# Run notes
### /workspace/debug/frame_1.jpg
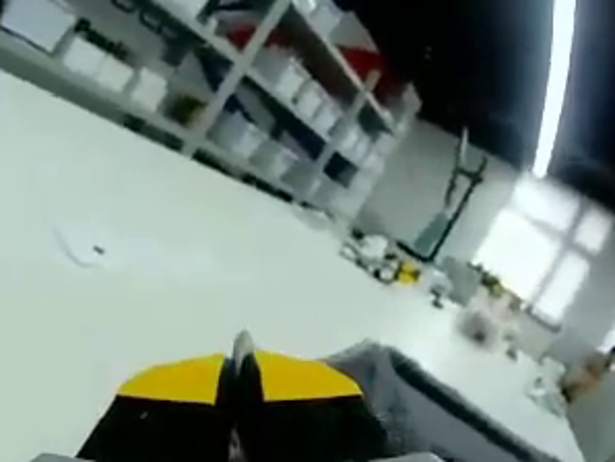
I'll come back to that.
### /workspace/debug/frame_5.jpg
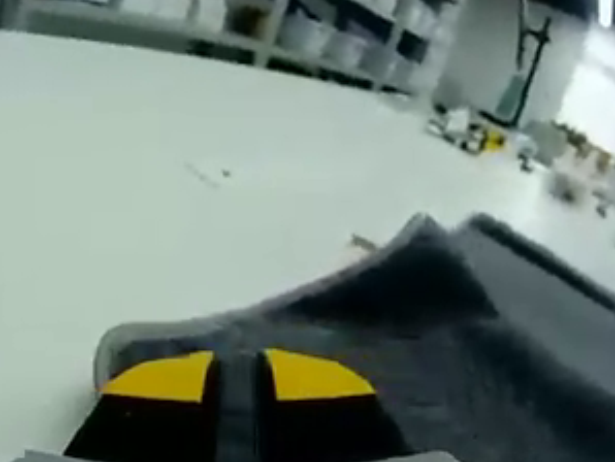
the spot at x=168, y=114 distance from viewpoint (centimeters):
51
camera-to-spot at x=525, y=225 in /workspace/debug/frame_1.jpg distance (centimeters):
581
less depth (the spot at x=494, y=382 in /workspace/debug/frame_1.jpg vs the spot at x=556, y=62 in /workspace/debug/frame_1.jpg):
spot at x=494, y=382 in /workspace/debug/frame_1.jpg
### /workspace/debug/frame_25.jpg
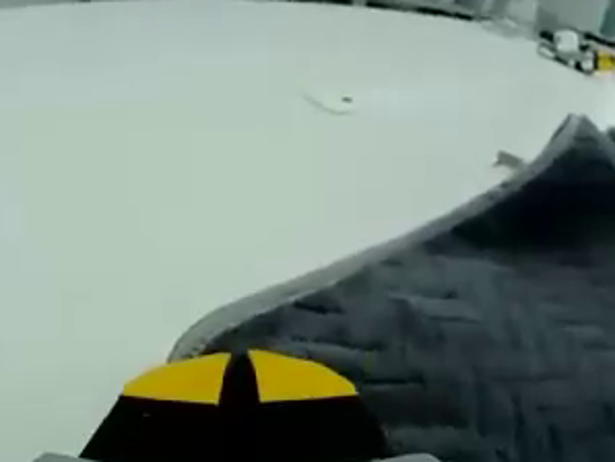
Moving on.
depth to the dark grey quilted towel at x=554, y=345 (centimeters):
16
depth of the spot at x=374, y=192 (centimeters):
25
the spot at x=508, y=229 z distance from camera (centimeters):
21
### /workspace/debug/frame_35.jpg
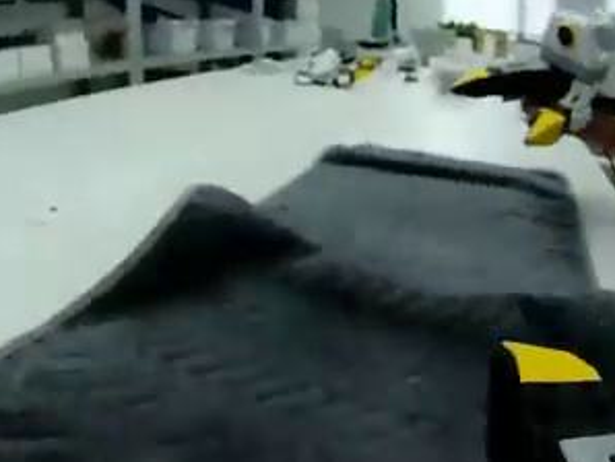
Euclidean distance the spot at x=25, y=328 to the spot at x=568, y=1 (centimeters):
674
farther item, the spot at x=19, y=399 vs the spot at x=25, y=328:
spot at x=25, y=328
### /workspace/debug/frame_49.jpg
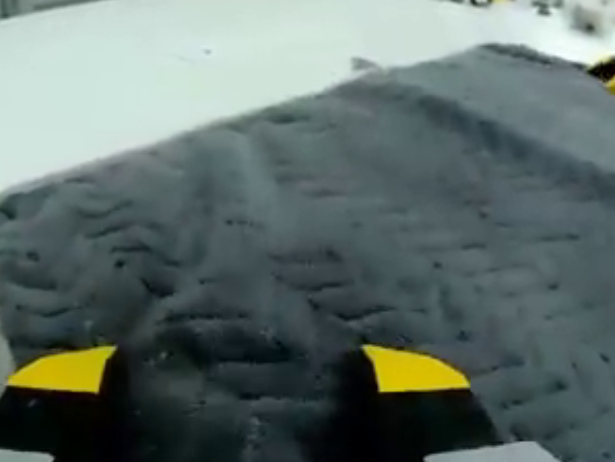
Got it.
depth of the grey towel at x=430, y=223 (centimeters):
19
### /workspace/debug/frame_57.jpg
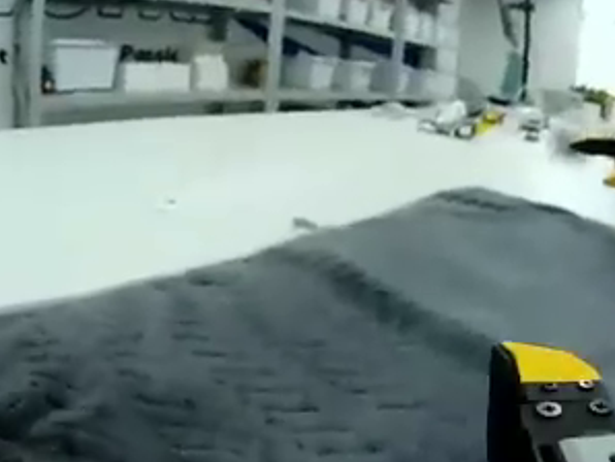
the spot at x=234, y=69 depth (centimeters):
312
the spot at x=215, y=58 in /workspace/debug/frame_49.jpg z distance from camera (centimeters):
40
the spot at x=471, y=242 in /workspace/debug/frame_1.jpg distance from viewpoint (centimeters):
601
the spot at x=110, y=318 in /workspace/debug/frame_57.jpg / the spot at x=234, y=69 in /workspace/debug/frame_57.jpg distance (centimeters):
316
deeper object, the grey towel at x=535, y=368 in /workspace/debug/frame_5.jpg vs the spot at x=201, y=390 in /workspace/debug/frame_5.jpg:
grey towel at x=535, y=368 in /workspace/debug/frame_5.jpg
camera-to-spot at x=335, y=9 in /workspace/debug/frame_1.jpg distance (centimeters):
300
